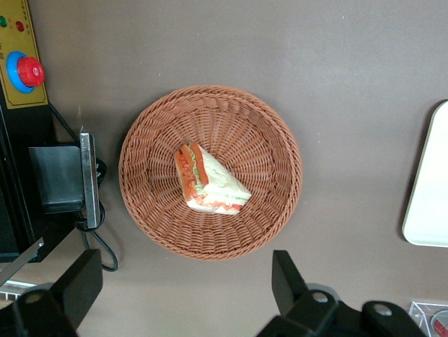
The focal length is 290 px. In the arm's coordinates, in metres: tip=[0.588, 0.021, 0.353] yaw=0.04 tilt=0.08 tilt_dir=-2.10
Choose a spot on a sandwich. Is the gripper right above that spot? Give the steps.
Sandwich: pixel (209, 179)
Spot straight below the gripper: (210, 146)
Error right in the picture ≈ 0.001 m
Error up in the picture ≈ -0.027 m
Picture right, in the arm's axes = (cos(yaw), sin(yaw)) = (cos(0.04), sin(0.04)) = (0.999, 0.040)
Picture up, in the arm's axes = (-sin(yaw), cos(yaw)) = (-0.040, 0.999)
Move = error right × picture right + error up × picture up = 0.001 × (0.999, 0.040) + (-0.027) × (-0.040, 0.999) = (0.002, -0.027) m
Target = tip + move = (0.588, 0.021) + (0.002, -0.027) = (0.590, -0.006) m
Distance to move = √(0.002² + (-0.027)²) = 0.027 m
Lined up (within 0.02 m)? 0.027 ≥ 0.02, so no
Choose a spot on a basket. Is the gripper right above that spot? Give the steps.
Basket: pixel (157, 127)
Spot straight below the gripper: (210, 146)
Error right in the picture ≈ -0.088 m
Error up in the picture ≈ 0.033 m
Picture right, in the arm's axes = (cos(yaw), sin(yaw)) = (cos(0.04), sin(0.04)) = (0.999, 0.040)
Picture up, in the arm's axes = (-sin(yaw), cos(yaw)) = (-0.040, 0.999)
Move = error right × picture right + error up × picture up = -0.088 × (0.999, 0.040) + 0.033 × (-0.040, 0.999) = (-0.089, 0.029) m
Target = tip + move = (0.588, 0.021) + (-0.089, 0.029) = (0.499, 0.050) m
Distance to move = √((-0.089)² + 0.029²) = 0.094 m
Lined up (within 0.02 m)? 0.094 ≥ 0.02, so no
